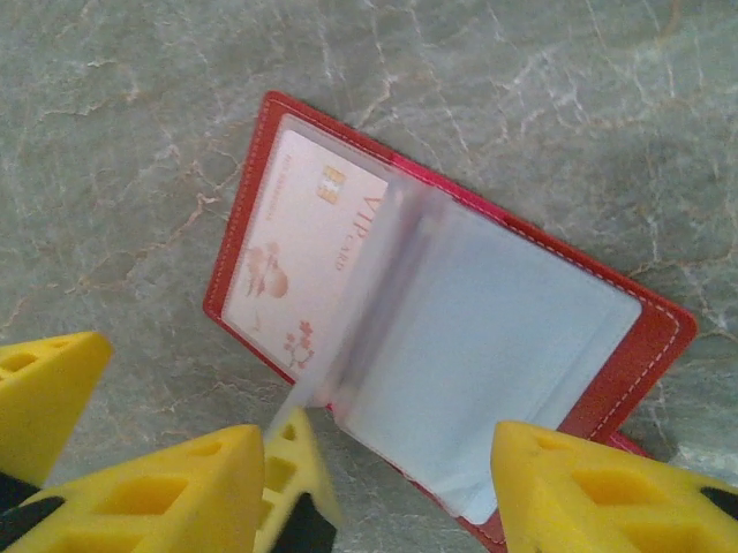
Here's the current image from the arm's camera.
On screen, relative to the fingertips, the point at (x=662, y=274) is higher.
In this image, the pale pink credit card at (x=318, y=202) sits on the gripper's left.
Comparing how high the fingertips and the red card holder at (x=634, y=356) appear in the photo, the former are lower.
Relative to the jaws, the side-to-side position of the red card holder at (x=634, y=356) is 0.072 m right.
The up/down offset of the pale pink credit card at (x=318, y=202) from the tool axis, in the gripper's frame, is 0.022 m up.
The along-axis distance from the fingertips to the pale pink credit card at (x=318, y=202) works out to 0.097 m.
